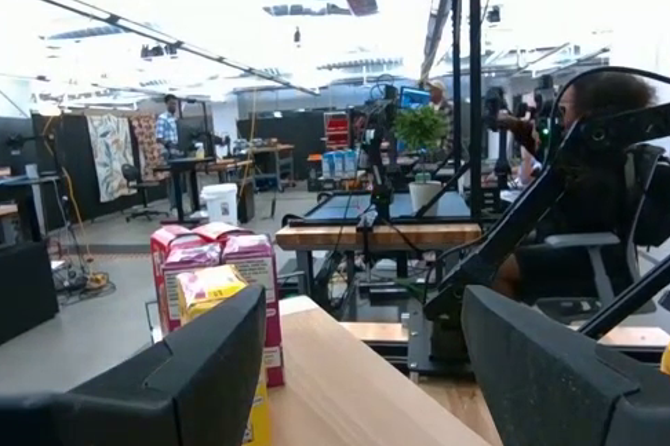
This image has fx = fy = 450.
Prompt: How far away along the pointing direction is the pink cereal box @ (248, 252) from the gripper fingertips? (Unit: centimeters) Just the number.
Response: 23.4

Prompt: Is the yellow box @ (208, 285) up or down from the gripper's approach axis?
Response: down

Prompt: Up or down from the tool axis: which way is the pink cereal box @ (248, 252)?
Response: down

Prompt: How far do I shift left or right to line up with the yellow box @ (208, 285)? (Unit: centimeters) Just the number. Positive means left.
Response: 8.5

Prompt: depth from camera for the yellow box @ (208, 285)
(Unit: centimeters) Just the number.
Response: 27.3

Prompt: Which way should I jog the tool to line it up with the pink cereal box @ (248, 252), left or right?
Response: left

